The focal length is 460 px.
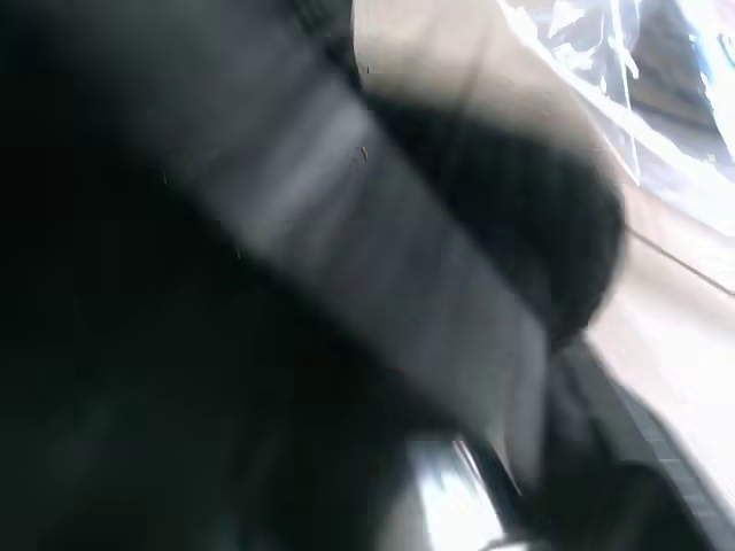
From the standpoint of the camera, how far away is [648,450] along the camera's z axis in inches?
2.58

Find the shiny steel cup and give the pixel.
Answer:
(459, 505)

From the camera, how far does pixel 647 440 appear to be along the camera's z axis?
0.067 m
